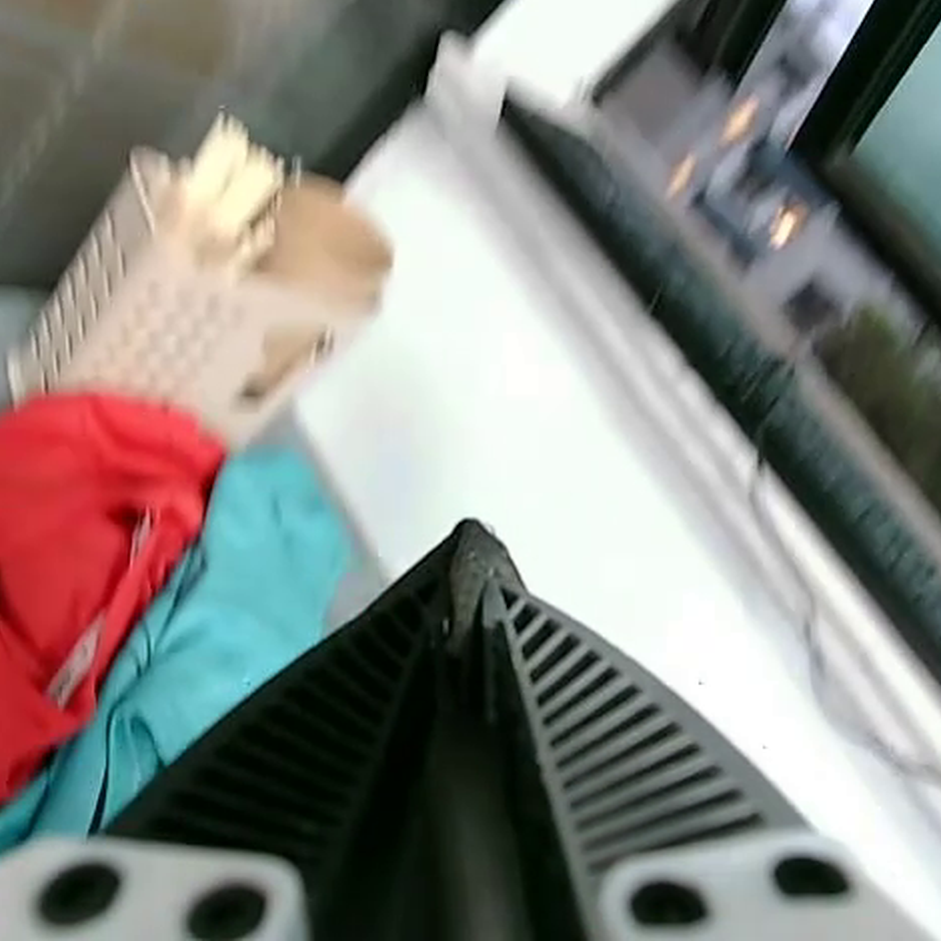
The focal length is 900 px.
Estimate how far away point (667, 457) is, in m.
0.52
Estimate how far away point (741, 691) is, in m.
0.51
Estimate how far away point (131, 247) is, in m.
0.43
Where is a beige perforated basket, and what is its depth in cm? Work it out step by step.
Pixel: (161, 311)
Endpoints: (70, 266), (356, 328)
Apparent size = sqrt((356 - 70)**2 + (328 - 266)**2) = 293 px
Actual size ~ 15.3 cm
Depth = focal length * actual size / apparent size = 900 * 15.3 / 293 = 47.0 cm
